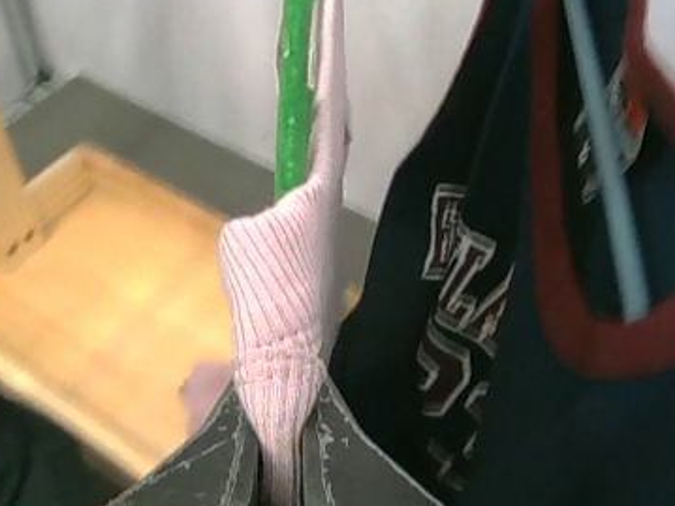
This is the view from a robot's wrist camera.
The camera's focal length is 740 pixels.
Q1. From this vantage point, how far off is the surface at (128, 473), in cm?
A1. Estimated at 51.7 cm.

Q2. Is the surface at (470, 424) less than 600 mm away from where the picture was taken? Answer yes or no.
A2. Yes.

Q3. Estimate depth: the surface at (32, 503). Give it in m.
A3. The surface at (32, 503) sits about 0.430 m away.

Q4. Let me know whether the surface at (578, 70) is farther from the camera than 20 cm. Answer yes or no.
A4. Yes.

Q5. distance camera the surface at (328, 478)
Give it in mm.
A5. Somewhere near 89 mm.

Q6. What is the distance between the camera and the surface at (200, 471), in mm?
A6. Approximately 91 mm.

